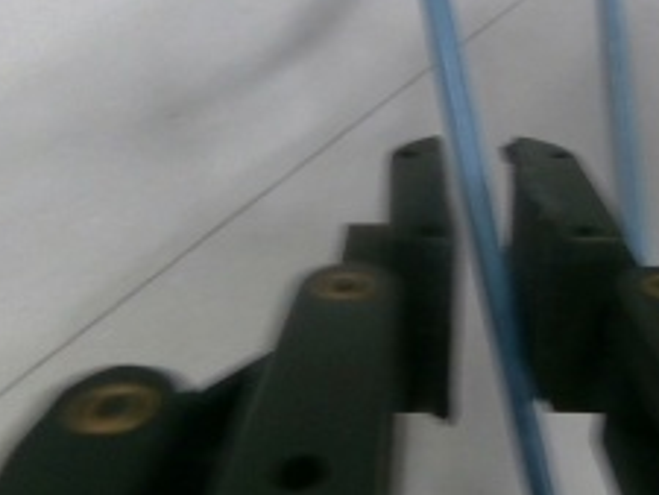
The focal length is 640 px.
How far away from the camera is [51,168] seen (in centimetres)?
12.6

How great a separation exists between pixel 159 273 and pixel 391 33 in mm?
79

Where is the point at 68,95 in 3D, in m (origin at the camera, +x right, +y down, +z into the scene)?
(-0.049, -0.030, 0.133)

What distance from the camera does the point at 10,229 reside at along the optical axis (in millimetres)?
121

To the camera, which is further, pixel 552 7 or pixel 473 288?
pixel 552 7

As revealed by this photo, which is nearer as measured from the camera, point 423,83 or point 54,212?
point 54,212

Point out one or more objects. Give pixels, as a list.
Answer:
- hanger (613, 60)

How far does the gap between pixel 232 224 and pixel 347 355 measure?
65mm

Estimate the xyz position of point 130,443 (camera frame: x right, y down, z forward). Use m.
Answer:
(-0.018, 0.018, 0.061)

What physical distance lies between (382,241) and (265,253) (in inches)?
1.59

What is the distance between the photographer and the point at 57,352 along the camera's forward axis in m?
0.114

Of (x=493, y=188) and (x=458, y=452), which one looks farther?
(x=493, y=188)

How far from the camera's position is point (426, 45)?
6.05 inches

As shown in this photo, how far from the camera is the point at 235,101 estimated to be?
0.454 feet

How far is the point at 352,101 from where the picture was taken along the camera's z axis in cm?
14.4

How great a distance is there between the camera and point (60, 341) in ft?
0.376

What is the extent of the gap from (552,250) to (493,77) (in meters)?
0.084

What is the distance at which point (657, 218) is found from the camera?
146 mm
